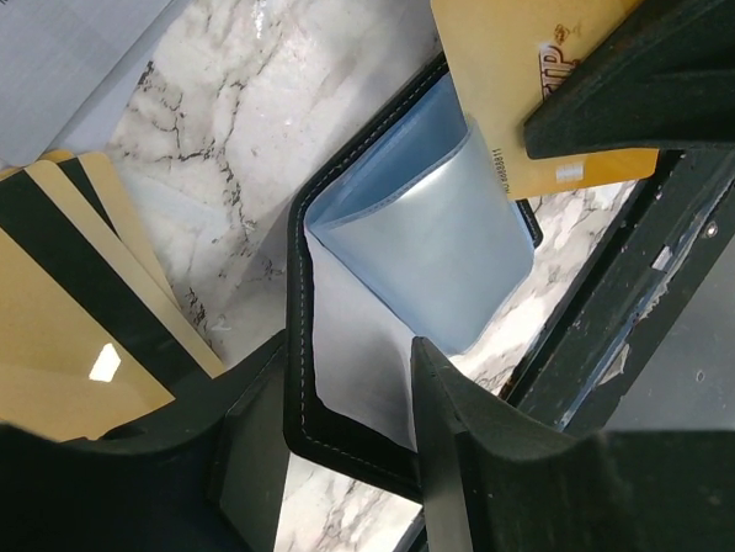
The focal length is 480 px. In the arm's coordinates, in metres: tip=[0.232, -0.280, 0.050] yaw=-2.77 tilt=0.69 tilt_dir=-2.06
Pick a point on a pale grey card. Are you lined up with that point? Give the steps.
Pale grey card: pixel (51, 42)
Spot straight below the gripper: (352, 348)
Error right in the image ≈ -0.059 m
Error up in the image ≈ 0.085 m
Image right, in the arm's axes = (cos(yaw), sin(yaw)) = (cos(-2.77), sin(-2.77)) = (-0.932, -0.363)
Image up, in the arm's axes = (-sin(yaw), cos(yaw)) = (0.363, -0.932)
Move = error right × image right + error up × image up = -0.059 × (-0.932, -0.363) + 0.085 × (0.363, -0.932) = (0.086, -0.058) m
Goal = tip + move = (0.232, -0.280) + (0.086, -0.058) = (0.318, -0.338) m
Distance to move = √(0.086² + (-0.058)²) = 0.104 m
Lined up (within 0.02 m)? 0.104 ≥ 0.02, so no
